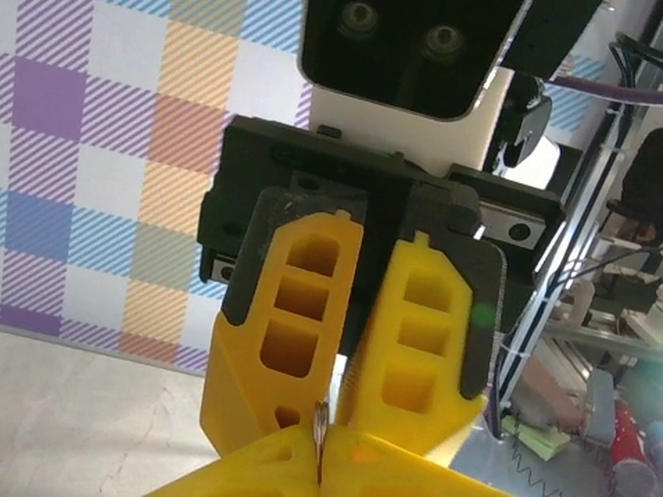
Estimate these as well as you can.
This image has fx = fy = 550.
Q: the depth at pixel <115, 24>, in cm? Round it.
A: about 64 centimeters
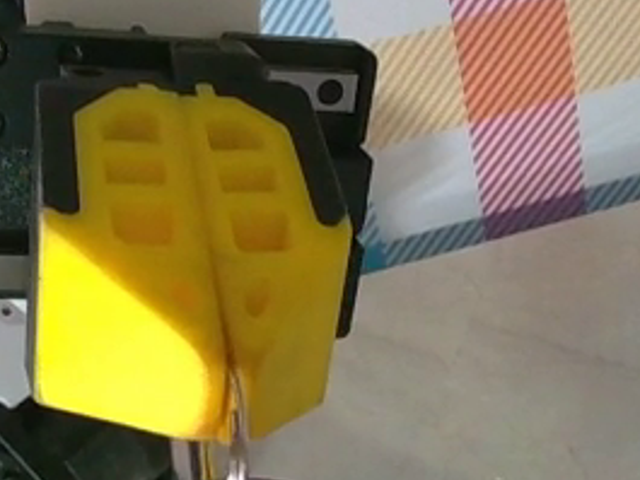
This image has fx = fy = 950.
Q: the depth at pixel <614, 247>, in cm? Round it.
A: about 73 centimeters
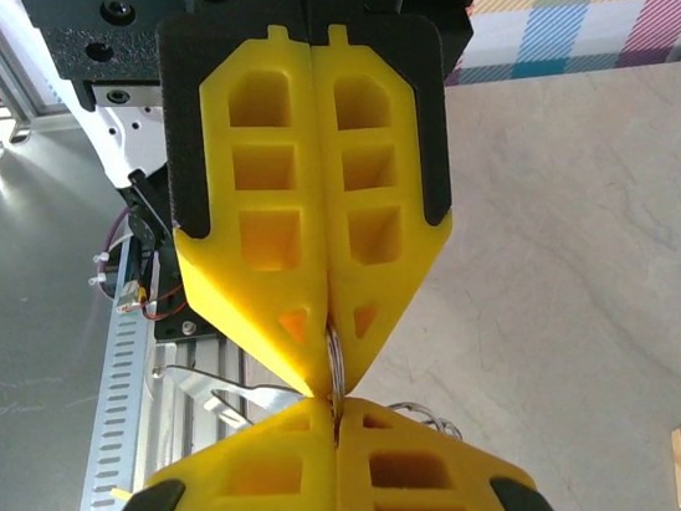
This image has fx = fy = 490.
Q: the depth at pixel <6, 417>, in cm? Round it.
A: about 43 centimeters
